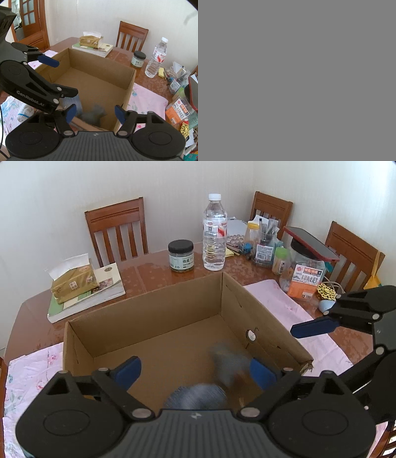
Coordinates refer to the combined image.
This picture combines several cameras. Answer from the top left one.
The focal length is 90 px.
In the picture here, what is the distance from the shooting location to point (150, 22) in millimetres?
791

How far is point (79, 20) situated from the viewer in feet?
4.040

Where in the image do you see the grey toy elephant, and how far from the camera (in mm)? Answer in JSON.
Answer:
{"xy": [94, 115], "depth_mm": 275}

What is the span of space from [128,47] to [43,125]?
128.5cm

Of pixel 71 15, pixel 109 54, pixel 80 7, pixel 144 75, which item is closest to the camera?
pixel 144 75

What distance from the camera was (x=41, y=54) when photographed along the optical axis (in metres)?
0.163

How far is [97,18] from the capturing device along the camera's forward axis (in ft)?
3.593

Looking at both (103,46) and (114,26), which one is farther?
(114,26)

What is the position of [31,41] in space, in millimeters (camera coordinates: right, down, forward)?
(-492, -329, 518)

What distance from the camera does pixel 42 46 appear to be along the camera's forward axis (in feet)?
1.992

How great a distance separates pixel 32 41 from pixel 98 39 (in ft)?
1.656

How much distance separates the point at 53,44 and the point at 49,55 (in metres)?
1.782

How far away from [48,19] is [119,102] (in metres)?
2.175

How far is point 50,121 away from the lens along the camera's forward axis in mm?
75

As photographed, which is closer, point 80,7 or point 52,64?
point 52,64

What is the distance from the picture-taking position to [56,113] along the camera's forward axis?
0.087m

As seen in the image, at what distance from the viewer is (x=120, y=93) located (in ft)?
1.115

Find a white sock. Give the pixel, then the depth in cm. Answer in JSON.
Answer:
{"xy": [24, 113], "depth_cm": 18.8}

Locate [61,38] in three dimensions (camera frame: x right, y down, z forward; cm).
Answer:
(-72.0, -97.8, 168.5)
